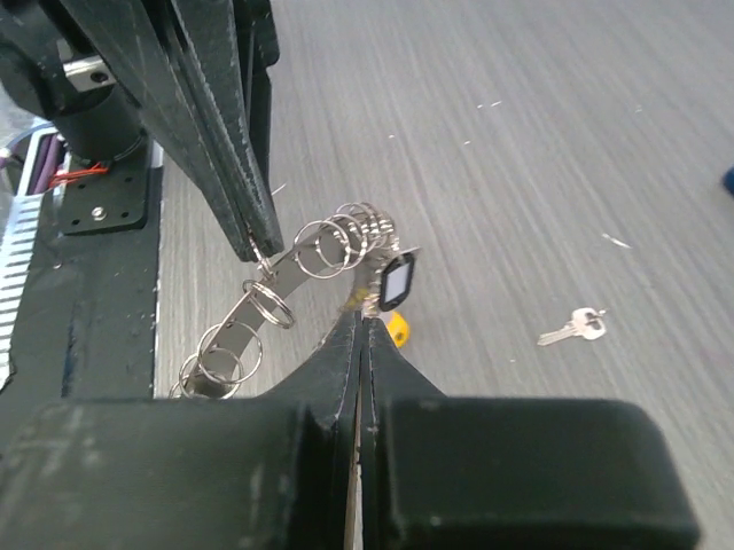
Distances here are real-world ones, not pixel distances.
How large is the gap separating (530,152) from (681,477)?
28.2 cm

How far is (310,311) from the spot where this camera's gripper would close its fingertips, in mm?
191

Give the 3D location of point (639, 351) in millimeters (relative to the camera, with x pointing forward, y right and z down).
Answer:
(320, 194, 55)

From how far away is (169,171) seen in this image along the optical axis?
40.8 centimetres

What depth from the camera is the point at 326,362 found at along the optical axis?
0.334 feet

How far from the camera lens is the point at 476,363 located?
315 millimetres

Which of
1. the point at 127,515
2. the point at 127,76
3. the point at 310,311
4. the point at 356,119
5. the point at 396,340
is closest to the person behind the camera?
the point at 127,515

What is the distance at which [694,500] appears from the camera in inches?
10.67

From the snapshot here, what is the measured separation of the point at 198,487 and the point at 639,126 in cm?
51.8

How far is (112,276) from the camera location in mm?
350

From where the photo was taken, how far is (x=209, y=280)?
1.147 ft

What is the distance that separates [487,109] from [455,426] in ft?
1.529

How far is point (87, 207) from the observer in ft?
1.233

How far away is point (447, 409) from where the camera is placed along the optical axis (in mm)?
34

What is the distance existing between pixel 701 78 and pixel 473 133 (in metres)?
0.268

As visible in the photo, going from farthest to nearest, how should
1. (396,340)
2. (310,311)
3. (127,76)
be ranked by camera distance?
(310,311)
(396,340)
(127,76)

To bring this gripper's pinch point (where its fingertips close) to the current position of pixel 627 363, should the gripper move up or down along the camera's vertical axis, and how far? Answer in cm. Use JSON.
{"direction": "down", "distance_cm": 4.5}

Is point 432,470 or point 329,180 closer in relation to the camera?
point 432,470

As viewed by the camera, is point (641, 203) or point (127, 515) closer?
point (127, 515)

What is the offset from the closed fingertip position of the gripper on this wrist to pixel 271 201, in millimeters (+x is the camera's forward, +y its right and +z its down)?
(8, -31, -44)

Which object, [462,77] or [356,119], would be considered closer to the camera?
[356,119]

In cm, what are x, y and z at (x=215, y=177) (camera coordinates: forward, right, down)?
(13.6, -4.7, -3.0)

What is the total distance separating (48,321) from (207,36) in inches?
11.77

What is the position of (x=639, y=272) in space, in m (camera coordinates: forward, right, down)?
(0.353, 0.214, -0.002)

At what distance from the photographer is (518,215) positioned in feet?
1.250

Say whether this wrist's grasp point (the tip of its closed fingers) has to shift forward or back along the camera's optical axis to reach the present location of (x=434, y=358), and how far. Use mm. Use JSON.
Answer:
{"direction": "forward", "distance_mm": 168}

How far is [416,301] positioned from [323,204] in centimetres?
12.0
